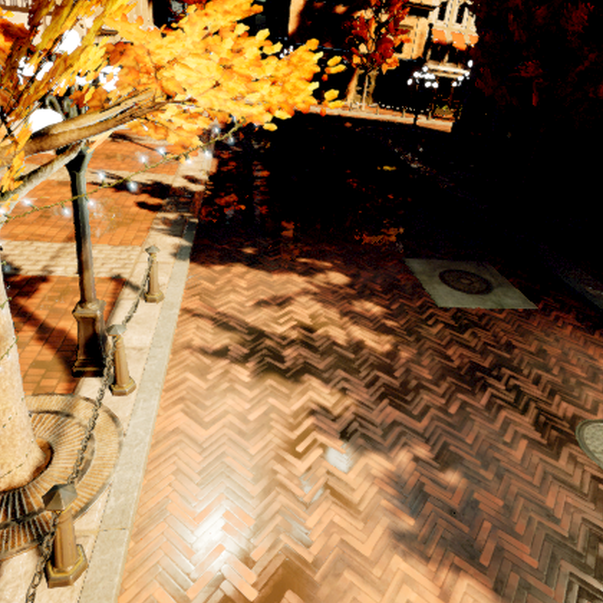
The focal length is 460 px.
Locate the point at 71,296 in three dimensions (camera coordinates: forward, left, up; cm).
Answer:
(711, 341, 12)

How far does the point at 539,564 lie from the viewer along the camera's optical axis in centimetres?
429

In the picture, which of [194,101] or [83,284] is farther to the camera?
[83,284]

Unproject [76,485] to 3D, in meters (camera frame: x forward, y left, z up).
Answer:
(4.41, 1.97, -1.60)

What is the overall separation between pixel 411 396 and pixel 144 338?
3.61 meters

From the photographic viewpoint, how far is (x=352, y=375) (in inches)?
249

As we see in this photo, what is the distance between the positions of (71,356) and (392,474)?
4.07 meters

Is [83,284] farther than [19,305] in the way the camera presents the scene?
No

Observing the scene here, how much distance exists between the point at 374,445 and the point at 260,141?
16.5m

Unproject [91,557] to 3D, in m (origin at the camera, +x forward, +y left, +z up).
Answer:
(3.90, 1.61, -1.95)

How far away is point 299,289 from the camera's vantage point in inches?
325

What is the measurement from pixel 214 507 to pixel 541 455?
3688mm

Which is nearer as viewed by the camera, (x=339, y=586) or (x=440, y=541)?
(x=339, y=586)

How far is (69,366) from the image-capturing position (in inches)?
228

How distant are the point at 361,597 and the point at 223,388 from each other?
274cm

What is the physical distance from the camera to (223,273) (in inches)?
334

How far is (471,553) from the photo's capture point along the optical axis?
4.34 m

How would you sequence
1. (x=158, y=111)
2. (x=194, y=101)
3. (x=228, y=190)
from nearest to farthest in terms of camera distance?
(x=194, y=101) < (x=158, y=111) < (x=228, y=190)

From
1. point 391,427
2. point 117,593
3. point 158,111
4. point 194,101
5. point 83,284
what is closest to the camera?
point 194,101

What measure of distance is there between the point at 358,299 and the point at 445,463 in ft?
11.6

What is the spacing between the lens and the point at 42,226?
917cm

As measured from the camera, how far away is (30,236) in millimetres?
8737

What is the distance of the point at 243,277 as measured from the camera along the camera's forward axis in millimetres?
8416
